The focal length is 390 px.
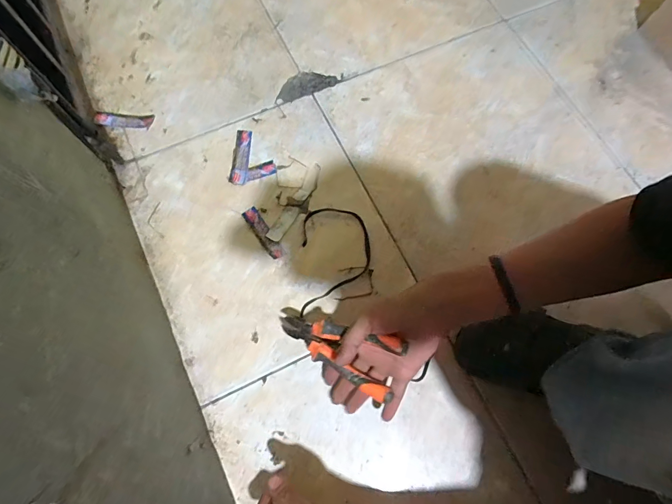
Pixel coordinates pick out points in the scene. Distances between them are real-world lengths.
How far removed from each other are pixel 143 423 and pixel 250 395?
161mm

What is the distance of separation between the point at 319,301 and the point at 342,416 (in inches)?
6.15

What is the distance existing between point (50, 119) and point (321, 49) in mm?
450

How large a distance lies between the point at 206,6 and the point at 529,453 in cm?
92.5

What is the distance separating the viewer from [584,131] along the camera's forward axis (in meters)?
0.657

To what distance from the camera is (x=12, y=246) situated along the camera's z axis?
28.1cm

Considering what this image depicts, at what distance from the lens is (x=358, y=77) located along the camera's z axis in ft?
2.244

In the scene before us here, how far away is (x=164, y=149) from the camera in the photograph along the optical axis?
0.636 meters

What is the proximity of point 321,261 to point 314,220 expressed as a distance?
0.217 feet

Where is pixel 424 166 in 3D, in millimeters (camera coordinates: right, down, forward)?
(141, -135, 617)

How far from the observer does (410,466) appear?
0.496 meters

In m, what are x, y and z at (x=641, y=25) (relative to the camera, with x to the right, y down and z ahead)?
(0.552, -0.408, 0.699)

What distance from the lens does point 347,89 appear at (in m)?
0.672

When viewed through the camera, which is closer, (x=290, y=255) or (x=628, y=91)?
(x=290, y=255)

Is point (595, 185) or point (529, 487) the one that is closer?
point (529, 487)

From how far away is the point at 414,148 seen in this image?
24.49 inches

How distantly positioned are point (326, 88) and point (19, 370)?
0.594 metres

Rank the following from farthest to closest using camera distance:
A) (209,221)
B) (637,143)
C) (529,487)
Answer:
(637,143), (209,221), (529,487)

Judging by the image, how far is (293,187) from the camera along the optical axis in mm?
612

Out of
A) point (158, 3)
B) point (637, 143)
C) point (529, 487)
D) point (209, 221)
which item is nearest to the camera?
point (529, 487)

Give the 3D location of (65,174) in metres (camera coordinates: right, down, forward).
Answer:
(-0.291, -0.083, 0.416)

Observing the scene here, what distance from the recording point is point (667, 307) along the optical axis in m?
0.550
